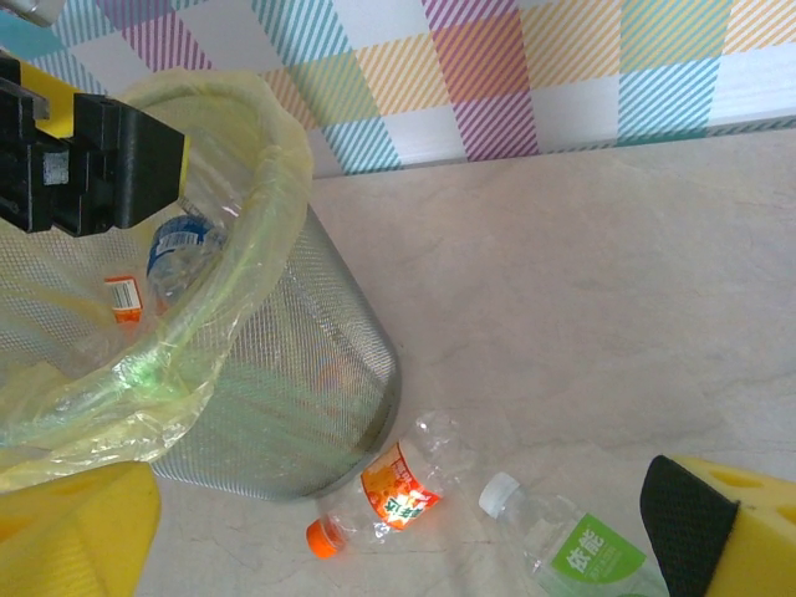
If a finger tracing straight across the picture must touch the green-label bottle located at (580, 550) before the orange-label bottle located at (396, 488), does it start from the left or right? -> Right.
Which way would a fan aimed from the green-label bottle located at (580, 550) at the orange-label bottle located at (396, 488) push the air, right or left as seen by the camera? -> Left.
